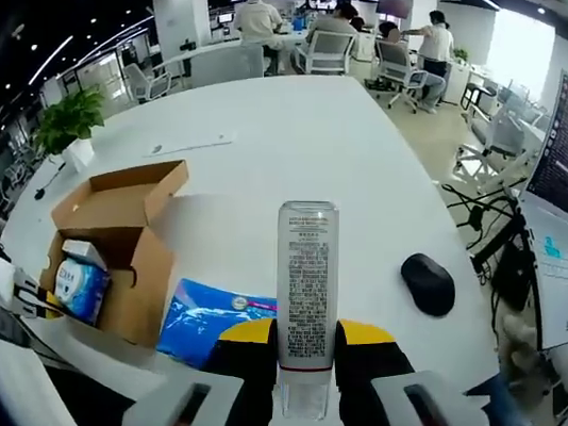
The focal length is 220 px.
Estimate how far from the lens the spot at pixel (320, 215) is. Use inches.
3.9 in

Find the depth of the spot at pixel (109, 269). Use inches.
12.7 in

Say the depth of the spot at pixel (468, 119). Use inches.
55.6 in

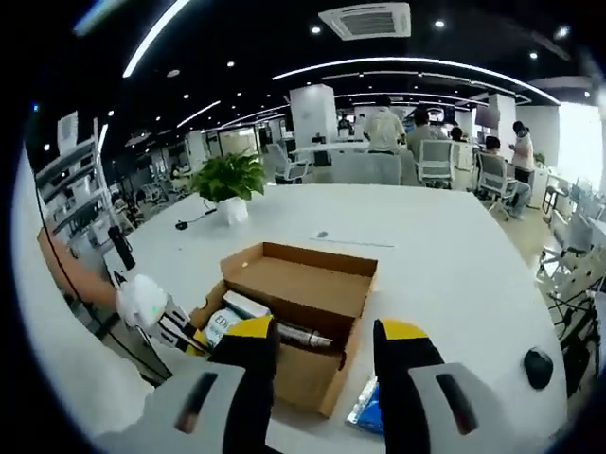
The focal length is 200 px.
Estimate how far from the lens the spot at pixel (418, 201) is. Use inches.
31.9 in

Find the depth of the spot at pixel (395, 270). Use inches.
18.9 in

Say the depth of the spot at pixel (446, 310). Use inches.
13.3 in

